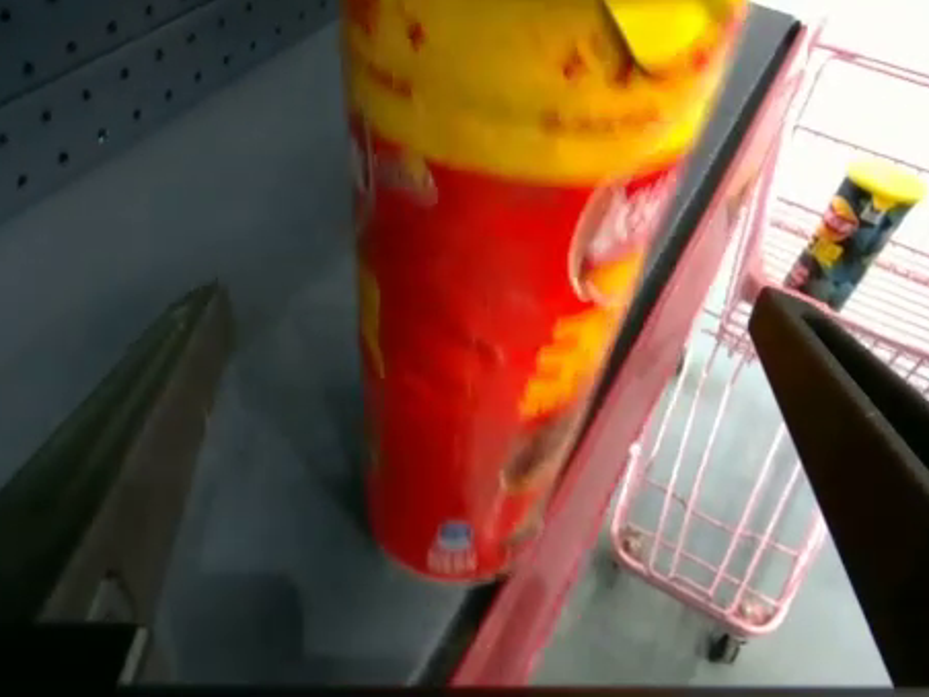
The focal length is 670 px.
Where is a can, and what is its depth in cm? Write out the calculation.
Pixel: (853, 235)
Endpoints: (825, 216), (881, 247)
Apparent size = √((881 - 825)² + (247 - 216)²) = 64 px
Physical size ≈ 5.6 cm
Depth = focal length · physical size / apparent size = 670 · 5.6 / 64 = 58.6 cm
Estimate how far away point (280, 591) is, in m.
0.224
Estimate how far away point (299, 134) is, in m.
0.396
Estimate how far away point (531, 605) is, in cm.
23.6
